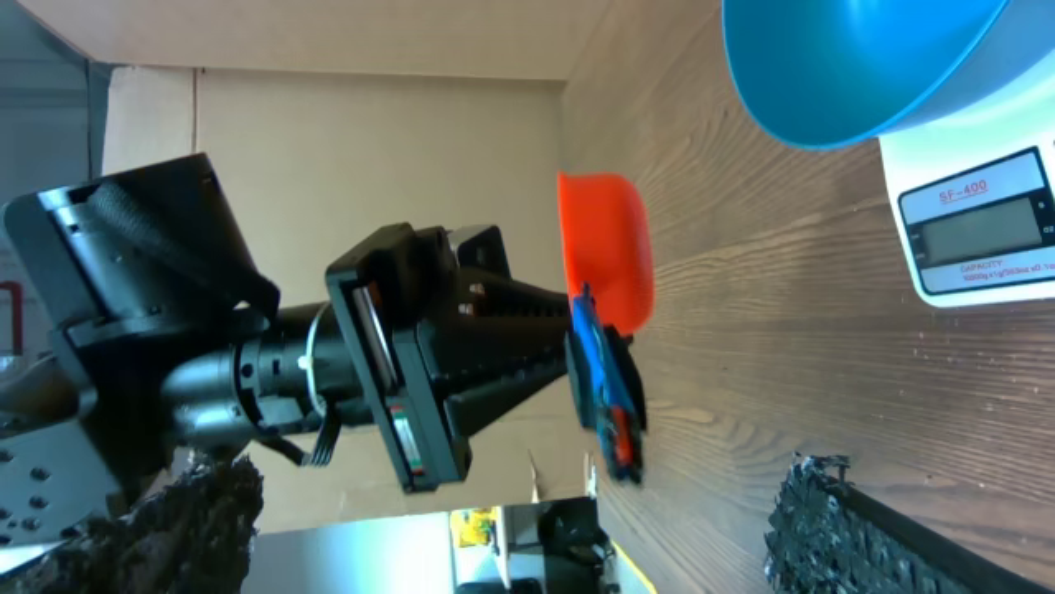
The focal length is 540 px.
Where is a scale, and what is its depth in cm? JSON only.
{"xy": [968, 164], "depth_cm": 24.6}
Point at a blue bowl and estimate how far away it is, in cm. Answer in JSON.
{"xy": [854, 68], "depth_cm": 27.4}
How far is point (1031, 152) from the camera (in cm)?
22.2
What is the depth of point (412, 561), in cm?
267.1
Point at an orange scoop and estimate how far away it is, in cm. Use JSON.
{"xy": [602, 207], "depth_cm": 17.9}
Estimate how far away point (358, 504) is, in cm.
87.8
